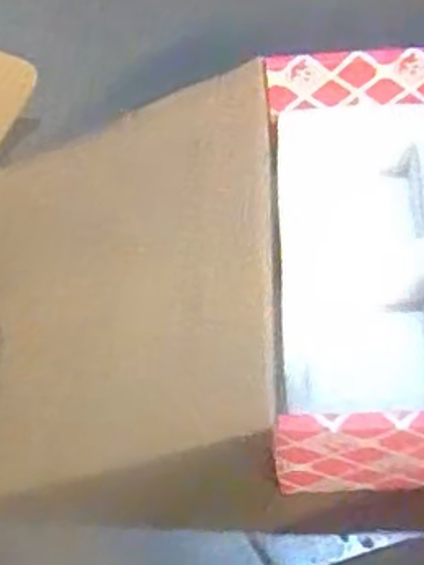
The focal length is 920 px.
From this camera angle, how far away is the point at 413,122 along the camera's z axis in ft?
1.880

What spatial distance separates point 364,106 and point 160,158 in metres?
0.130

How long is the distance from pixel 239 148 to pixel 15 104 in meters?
0.179

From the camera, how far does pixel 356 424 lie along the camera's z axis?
0.426 m

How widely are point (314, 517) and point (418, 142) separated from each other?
24.3 cm

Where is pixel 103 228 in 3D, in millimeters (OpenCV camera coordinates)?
(-67, -33, 582)

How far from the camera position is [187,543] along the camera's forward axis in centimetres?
50.0

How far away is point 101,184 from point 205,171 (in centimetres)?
6.9

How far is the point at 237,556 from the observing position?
0.494 m

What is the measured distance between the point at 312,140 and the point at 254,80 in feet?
0.198

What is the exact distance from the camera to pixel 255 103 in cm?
54.7

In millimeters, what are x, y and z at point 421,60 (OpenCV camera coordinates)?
(125, -132, 546)

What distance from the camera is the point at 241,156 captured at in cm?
55.2

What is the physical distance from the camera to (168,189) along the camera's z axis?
1.865 ft

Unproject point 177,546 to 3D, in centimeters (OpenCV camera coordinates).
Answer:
(-1.8, 14.3, 49.9)

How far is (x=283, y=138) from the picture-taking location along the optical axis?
58.6 cm

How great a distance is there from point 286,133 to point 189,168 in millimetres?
68

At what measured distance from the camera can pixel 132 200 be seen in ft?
1.897
